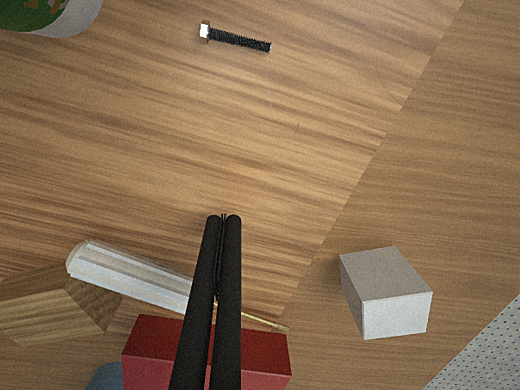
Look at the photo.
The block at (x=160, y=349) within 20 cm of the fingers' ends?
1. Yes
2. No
1
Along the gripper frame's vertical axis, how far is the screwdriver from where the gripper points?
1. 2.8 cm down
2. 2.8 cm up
1
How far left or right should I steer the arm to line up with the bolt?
0.5 cm right
